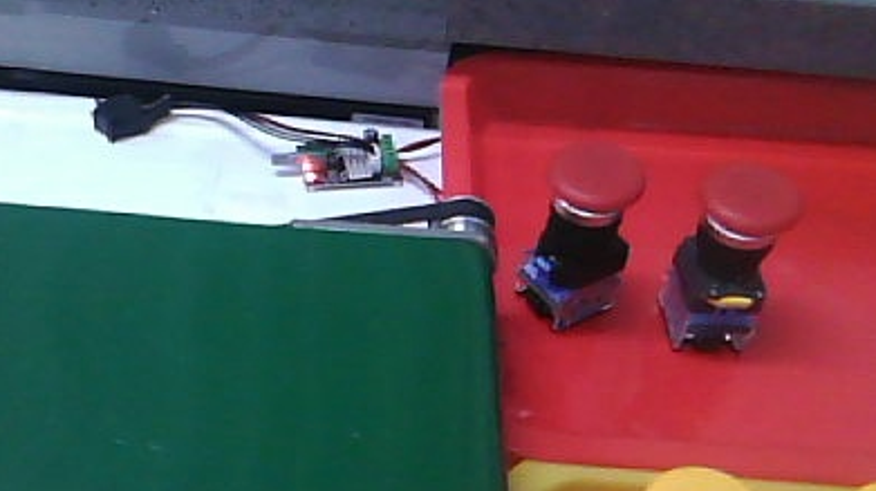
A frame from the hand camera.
The true width of the red button at pixel (597,178) is four centimetres.
The z-distance from the camera to the red button at pixel (597,178) is forty-three centimetres.
